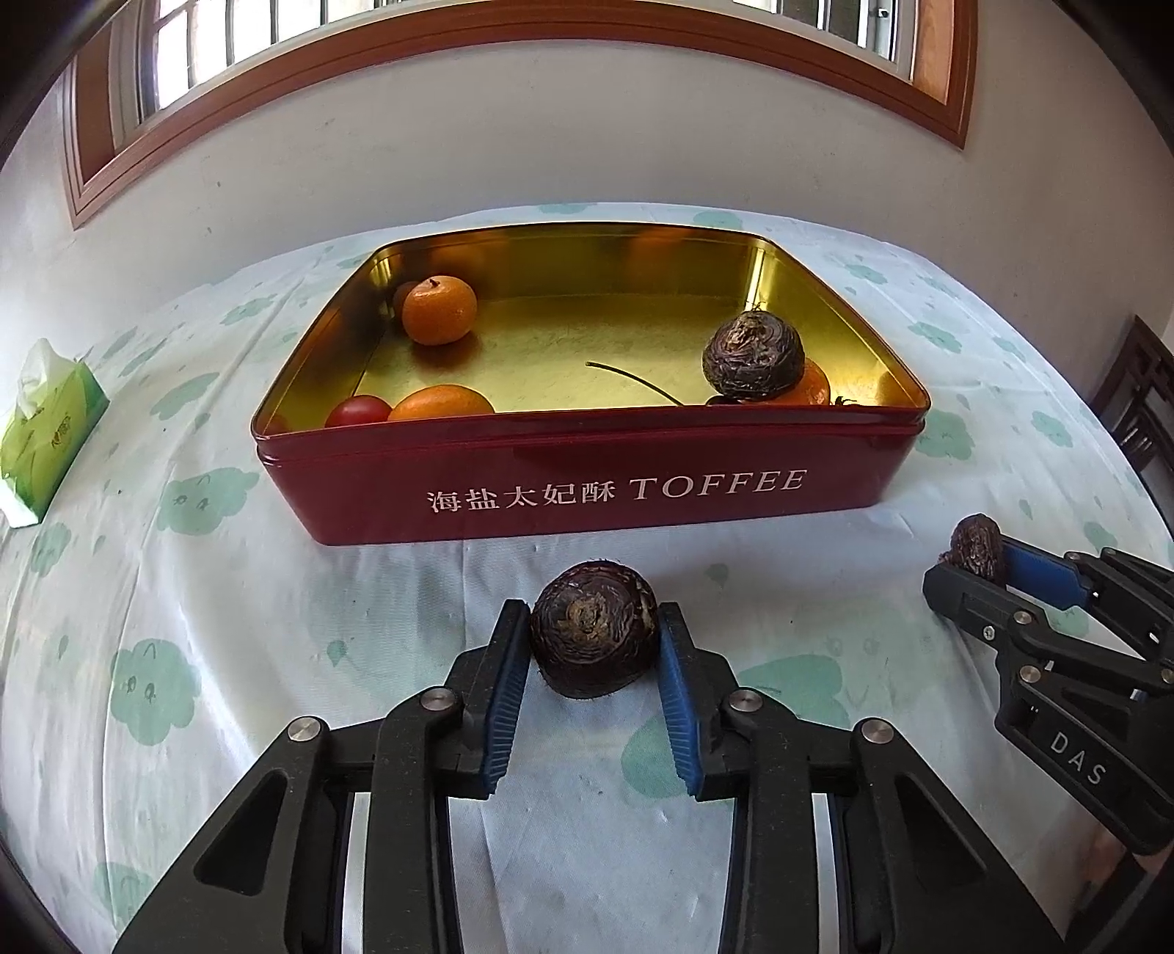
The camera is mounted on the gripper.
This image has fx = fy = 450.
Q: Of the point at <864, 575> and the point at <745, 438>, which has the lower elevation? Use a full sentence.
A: Of the point at <864, 575> and the point at <745, 438>, the point at <864, 575> is lower.
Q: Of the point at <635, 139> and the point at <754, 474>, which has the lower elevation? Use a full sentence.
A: The one that's lower is the point at <754, 474>.
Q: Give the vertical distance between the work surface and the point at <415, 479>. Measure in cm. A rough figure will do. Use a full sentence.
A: The point at <415, 479> is 3 centimeters above the work surface.
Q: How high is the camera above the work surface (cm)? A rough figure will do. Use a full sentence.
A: The camera is 12 centimeters above the work surface.
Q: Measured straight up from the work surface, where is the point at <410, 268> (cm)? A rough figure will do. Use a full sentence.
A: Measured up from the work surface, the point at <410, 268> is at 3 centimeters.
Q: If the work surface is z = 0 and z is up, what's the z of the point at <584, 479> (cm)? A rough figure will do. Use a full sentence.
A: The point at <584, 479> is 3 centimeters above the work surface.
